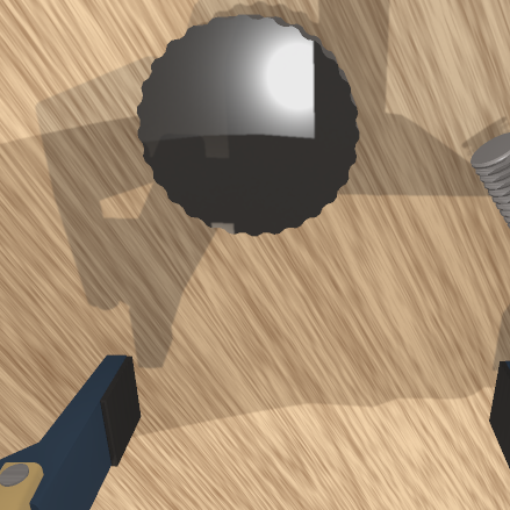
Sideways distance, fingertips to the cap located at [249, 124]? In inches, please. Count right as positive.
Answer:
-0.5
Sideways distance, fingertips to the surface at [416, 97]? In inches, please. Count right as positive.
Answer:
0.9
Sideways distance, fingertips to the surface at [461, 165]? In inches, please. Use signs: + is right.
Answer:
1.4
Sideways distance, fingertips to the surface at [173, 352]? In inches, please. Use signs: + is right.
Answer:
-1.6
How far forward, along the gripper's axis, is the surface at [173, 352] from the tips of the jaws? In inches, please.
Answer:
0.4
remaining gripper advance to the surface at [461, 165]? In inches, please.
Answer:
0.4
